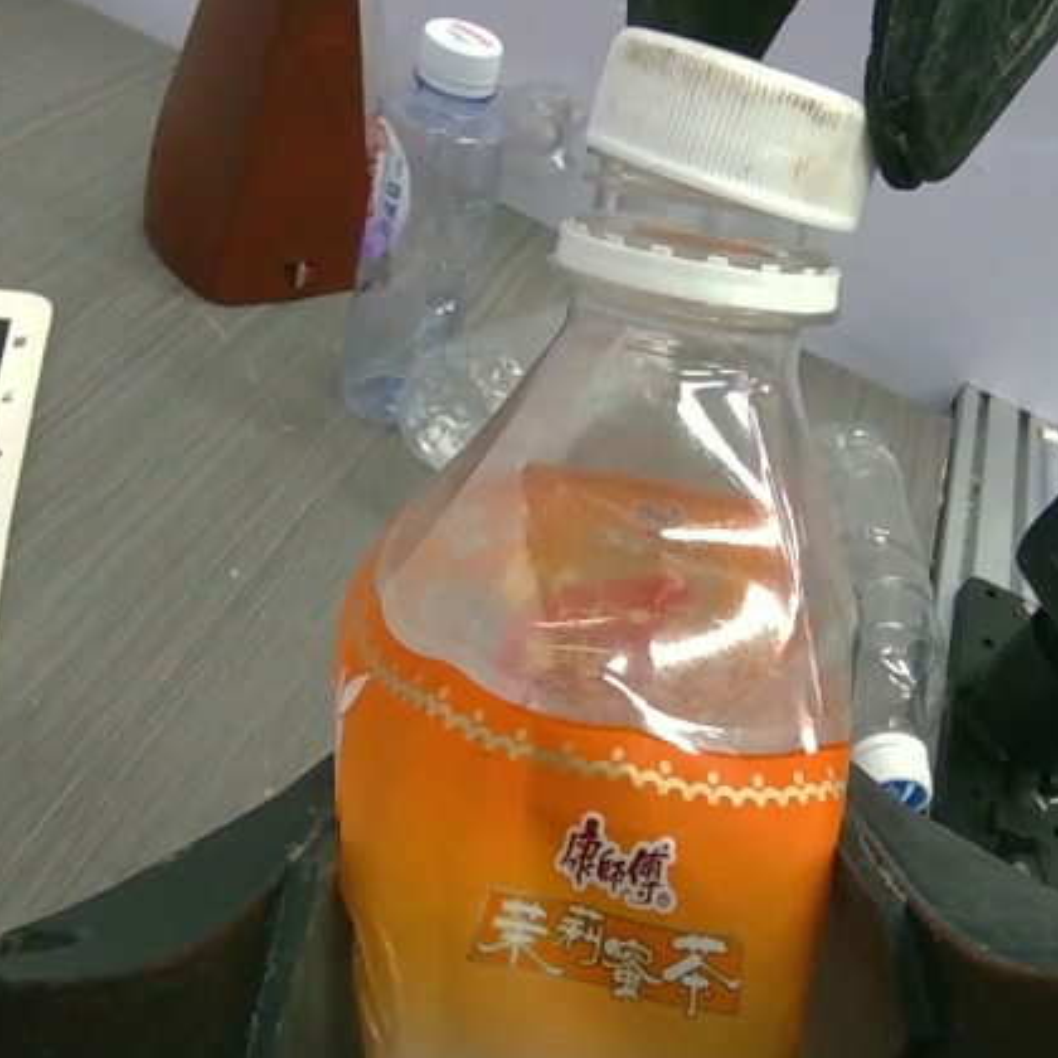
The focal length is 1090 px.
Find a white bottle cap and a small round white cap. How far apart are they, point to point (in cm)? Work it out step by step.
White bottle cap: pixel (462, 51), depth ≈ 41.1 cm
Small round white cap: pixel (721, 122), depth ≈ 9.9 cm
Offset across the image ≈ 17.8 cm
Depth offset = 41.1 − 9.9 = 31.2 cm
Distance = √(offset across the image² + depth offset²) = √(17.8² + 31.2²) = 35.9 cm
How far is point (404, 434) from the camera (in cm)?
52.2
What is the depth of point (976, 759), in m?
0.491
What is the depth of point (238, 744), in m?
0.392
